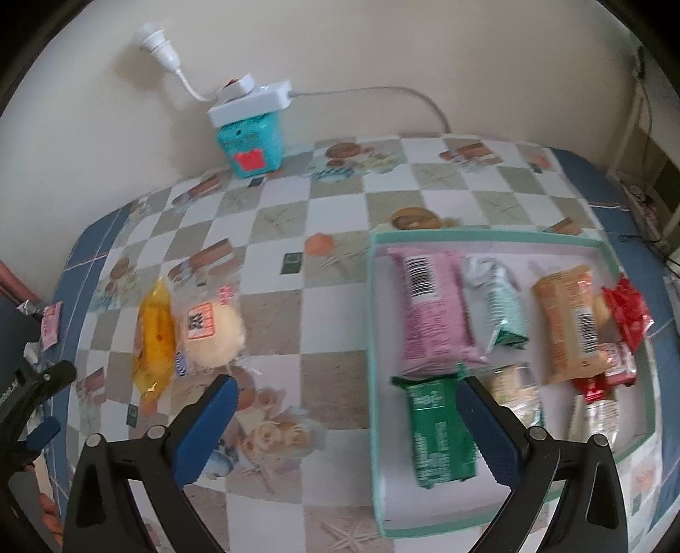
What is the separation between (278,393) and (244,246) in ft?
0.547

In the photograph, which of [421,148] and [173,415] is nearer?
[173,415]

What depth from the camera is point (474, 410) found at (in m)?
0.084

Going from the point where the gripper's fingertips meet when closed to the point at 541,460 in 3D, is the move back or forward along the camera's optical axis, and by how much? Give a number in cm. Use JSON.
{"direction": "back", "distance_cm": 8.1}

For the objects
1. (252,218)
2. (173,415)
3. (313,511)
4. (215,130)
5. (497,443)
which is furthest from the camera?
(215,130)

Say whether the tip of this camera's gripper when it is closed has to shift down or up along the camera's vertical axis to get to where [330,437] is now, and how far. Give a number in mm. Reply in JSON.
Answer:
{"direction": "down", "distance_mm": 65}

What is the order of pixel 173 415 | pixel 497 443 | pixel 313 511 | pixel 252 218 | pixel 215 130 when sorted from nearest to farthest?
pixel 497 443 < pixel 313 511 < pixel 173 415 < pixel 252 218 < pixel 215 130

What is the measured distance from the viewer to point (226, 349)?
0.190m

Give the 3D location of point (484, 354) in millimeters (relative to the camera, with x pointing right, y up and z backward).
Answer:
(88, -34, -145)

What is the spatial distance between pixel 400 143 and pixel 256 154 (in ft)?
0.686

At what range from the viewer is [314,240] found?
0.264 meters

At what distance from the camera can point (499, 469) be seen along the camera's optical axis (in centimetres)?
6.0

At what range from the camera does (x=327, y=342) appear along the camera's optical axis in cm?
21.1

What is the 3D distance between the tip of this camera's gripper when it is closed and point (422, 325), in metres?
0.071

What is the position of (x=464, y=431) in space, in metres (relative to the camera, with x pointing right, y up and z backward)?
(0.076, -0.083, -0.139)

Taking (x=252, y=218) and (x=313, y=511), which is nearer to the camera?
(x=313, y=511)

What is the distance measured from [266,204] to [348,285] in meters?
0.165

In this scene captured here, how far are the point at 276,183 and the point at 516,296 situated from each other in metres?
0.317

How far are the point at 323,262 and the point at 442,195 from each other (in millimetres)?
165

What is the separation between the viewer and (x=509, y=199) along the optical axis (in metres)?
0.266

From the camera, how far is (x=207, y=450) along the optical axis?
72mm

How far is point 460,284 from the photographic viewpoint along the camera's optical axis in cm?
17.7

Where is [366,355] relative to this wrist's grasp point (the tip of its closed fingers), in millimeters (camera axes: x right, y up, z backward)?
(16, -7, -72)

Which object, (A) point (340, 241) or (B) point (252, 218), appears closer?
(A) point (340, 241)

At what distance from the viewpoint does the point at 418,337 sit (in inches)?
6.82

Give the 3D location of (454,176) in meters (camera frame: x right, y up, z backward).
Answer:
(0.144, 0.162, -0.295)

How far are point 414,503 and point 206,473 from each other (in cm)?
16.9
